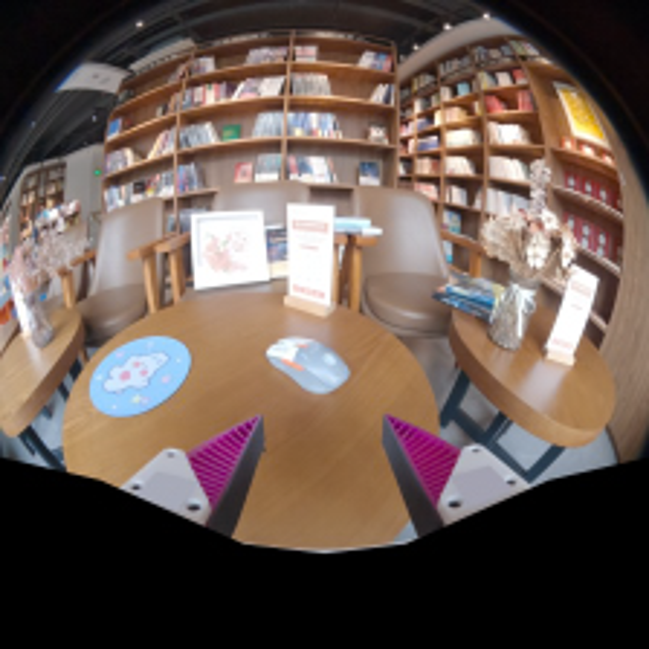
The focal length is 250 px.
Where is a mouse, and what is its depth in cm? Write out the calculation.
Position in the image: (314, 366)
Endpoints: (295, 378), (320, 346)
Size in the image = sqrt((320 - 295)**2 + (378 - 346)**2) = 41 px
Real size ~ 5.5 cm
Depth = focal length * real size / size in the image = 250 * 5.5 / 41 = 33.5 cm
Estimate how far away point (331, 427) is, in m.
0.277
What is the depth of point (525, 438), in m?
0.721
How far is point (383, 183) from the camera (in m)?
1.925
